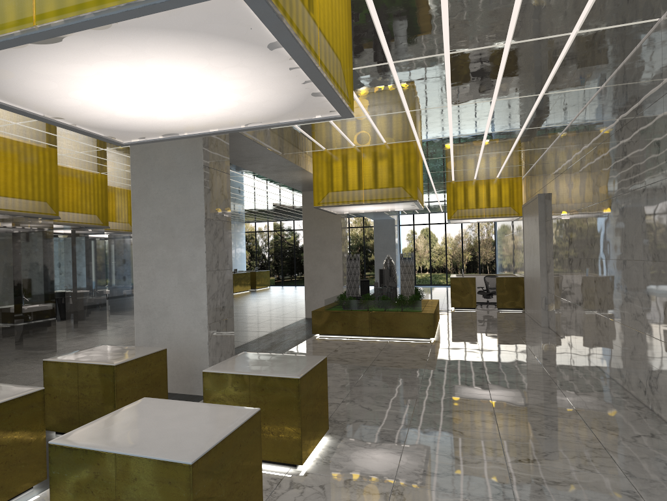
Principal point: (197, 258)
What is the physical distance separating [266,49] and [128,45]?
1.03 metres

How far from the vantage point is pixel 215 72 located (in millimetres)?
4666

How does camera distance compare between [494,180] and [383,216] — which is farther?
[383,216]

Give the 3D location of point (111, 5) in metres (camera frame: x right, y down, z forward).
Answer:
(-0.54, -1.58, 3.47)

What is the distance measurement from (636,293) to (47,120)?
32.8 ft

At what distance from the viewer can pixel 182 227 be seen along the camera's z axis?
1072 cm

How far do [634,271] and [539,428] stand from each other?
3.71 m

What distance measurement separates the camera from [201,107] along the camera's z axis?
5.71 metres

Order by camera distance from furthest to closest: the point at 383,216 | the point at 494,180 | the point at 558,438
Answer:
the point at 383,216, the point at 494,180, the point at 558,438

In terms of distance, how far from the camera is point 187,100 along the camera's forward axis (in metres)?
5.47

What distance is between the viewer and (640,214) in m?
9.20

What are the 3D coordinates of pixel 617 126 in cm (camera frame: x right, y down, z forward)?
(781, -247, 1034)

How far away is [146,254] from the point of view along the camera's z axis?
11068 mm

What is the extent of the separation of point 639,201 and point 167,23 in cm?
937

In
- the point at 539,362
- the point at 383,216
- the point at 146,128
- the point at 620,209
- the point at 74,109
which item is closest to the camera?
the point at 74,109

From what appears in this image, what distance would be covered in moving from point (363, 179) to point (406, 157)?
4.46 ft

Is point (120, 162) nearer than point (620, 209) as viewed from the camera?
No

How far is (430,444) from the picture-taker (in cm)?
756

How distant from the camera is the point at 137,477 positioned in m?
4.12

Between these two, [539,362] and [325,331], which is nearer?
[539,362]

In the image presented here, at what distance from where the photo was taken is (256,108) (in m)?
5.82

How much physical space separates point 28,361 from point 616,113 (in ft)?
46.5

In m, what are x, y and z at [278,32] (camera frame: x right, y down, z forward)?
(0.55, -1.55, 3.81)
